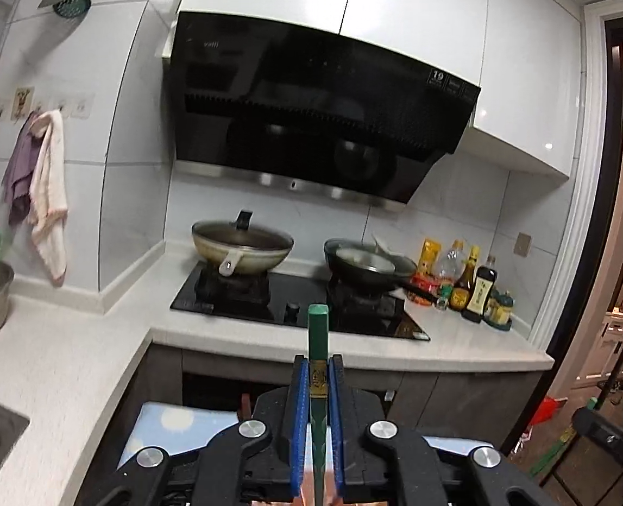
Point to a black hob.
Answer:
(296, 299)

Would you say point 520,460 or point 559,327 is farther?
point 520,460

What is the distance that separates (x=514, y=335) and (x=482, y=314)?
7.00 inches

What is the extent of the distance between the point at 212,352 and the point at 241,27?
2.738 feet

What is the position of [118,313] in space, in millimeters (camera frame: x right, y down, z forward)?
(-479, 142, 720)

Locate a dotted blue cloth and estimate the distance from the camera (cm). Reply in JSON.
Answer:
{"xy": [176, 430], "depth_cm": 48.9}

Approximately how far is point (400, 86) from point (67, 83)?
0.869m

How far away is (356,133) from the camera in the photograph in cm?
102.0

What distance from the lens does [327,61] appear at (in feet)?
2.624

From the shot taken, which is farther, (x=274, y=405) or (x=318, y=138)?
(x=318, y=138)

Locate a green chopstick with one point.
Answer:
(319,337)

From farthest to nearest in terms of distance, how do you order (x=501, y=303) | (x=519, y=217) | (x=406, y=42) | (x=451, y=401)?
(x=519, y=217) > (x=501, y=303) > (x=451, y=401) > (x=406, y=42)

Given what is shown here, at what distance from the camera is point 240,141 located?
1076 mm

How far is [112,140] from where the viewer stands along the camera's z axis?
2.026 ft

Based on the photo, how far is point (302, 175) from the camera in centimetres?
118.2

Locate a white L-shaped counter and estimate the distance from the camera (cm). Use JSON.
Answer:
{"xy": [62, 359], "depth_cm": 49.0}

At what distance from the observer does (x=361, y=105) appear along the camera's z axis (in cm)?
88.5

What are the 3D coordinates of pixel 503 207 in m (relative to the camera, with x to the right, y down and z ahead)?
(0.910, -0.230, 1.394)

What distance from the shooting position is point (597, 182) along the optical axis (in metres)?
0.873

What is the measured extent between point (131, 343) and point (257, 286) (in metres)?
0.486

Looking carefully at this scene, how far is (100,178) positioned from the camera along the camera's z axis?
62.0 cm
